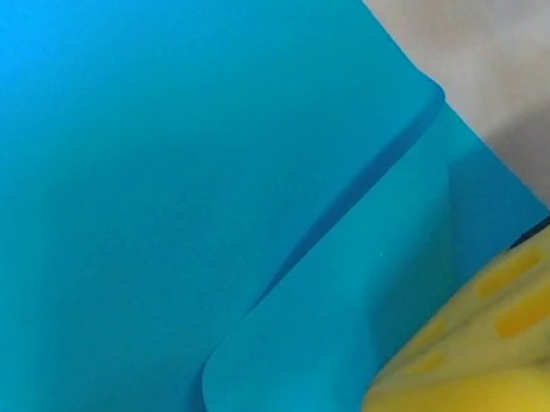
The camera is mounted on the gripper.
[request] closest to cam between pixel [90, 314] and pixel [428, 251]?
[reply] It's pixel [90, 314].
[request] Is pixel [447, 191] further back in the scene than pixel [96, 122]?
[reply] yes
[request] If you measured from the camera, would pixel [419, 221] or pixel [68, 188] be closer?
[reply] That would be pixel [68, 188].
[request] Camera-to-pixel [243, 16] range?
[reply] Roughly 10.6 centimetres from the viewpoint.
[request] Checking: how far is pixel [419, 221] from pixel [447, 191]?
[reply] It comes to 0.9 centimetres.
